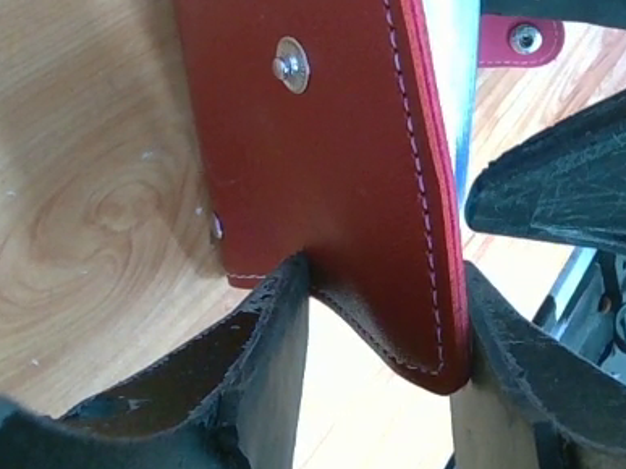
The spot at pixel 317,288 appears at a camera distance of 145 millimeters.
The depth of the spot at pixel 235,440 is 71 millimeters.
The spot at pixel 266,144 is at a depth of 141 millimeters.
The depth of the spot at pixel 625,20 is 194 millimeters.
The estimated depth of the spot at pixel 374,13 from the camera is 103 millimeters.
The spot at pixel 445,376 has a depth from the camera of 117 millimeters.
